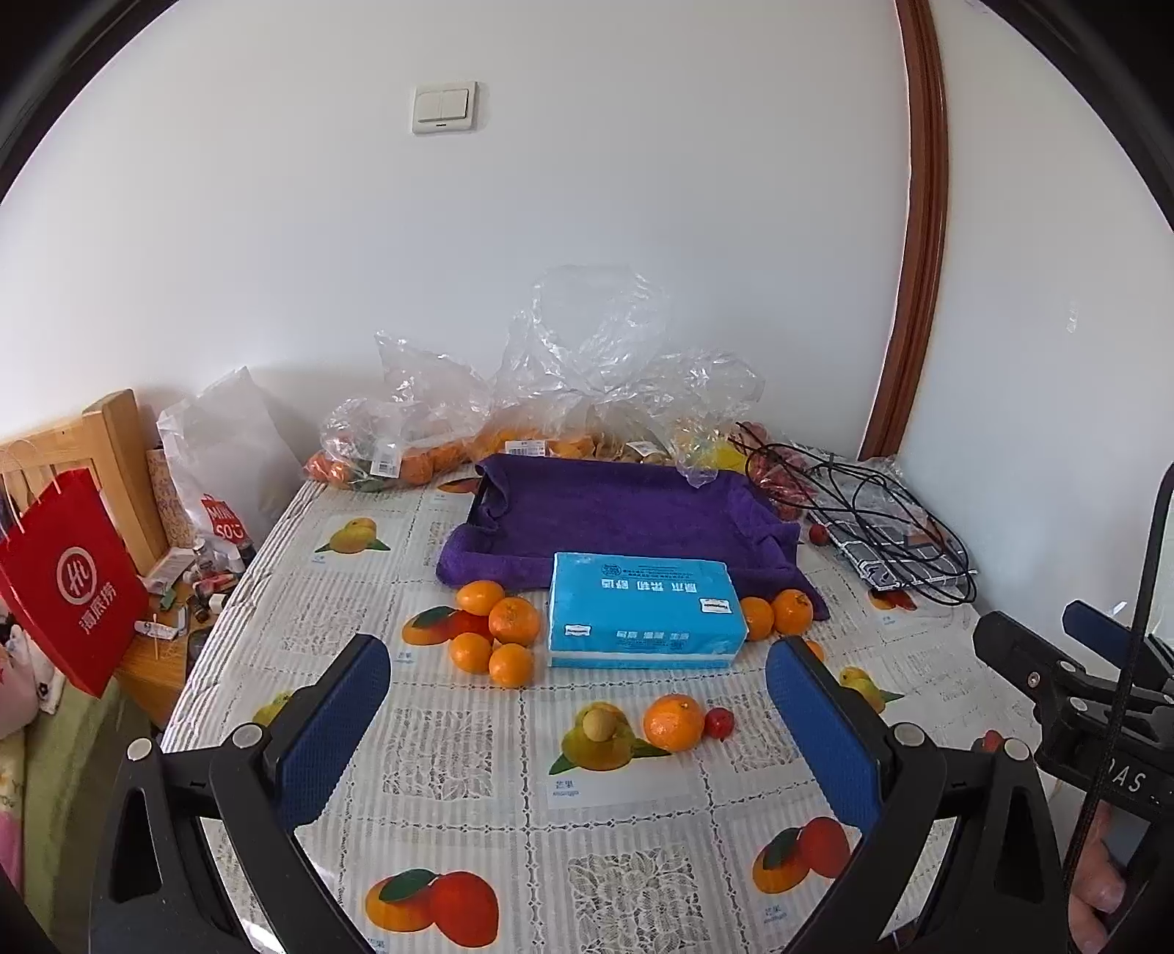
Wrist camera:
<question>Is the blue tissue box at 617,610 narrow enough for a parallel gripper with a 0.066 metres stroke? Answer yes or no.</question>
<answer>No</answer>
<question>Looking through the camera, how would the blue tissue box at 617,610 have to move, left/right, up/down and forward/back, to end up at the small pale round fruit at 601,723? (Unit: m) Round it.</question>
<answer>Left 0.01 metres, down 0.08 metres, back 0.04 metres</answer>
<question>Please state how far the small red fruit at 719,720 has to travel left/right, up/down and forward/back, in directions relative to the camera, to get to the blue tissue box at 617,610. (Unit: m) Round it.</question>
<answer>Left 0.08 metres, up 0.08 metres, forward 0.03 metres</answer>
